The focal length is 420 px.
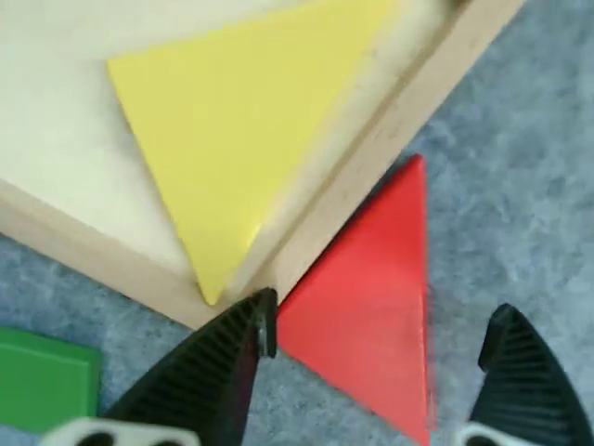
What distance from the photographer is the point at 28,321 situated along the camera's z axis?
12.6cm

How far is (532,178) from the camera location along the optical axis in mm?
105

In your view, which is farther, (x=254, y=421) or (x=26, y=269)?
(x=254, y=421)

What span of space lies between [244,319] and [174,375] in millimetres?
22

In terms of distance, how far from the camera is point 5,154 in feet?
0.340

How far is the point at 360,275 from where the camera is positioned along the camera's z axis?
108 mm

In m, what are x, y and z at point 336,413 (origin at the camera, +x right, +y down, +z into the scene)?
(0.010, 0.062, 0.138)

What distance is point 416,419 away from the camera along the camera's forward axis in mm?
125

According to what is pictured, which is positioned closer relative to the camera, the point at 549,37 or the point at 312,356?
the point at 549,37

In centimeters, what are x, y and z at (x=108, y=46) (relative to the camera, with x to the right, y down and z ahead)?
(-4.4, -3.9, 9.3)

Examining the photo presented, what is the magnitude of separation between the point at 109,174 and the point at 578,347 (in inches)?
5.53

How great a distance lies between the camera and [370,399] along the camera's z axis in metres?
0.122

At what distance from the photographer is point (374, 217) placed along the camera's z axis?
10.1cm

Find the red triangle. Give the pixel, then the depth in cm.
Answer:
[371,308], 11.1 cm

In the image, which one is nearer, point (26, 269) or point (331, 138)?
point (331, 138)

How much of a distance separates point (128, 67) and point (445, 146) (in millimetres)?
76

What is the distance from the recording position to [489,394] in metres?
0.084

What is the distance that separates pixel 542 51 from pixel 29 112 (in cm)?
11.9
